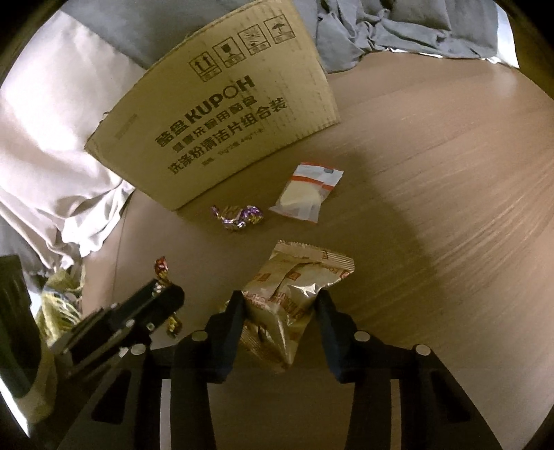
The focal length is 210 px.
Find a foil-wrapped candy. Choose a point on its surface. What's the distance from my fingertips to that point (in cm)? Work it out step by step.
Where the fingertips would meet: pixel (280, 296), depth: about 12.9 cm
Foil-wrapped candy: pixel (235, 217), depth: about 18.0 cm
Ahead = object depth - fingertip depth = 18.0 - 12.9 = 5.1 cm
Right of the fingertips: about -3.8 cm
Down from the fingertips: about -5.3 cm
Total distance = sqrt(ahead^2 + right^2 + down^2) = sqrt(5.1^2 + (-3.8)^2 + (-5.3)^2) = 8.3 cm
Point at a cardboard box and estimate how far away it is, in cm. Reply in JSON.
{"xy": [243, 89], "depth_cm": 14.2}
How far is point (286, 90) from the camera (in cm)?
15.1
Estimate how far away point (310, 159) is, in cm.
19.4
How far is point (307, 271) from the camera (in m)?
0.12
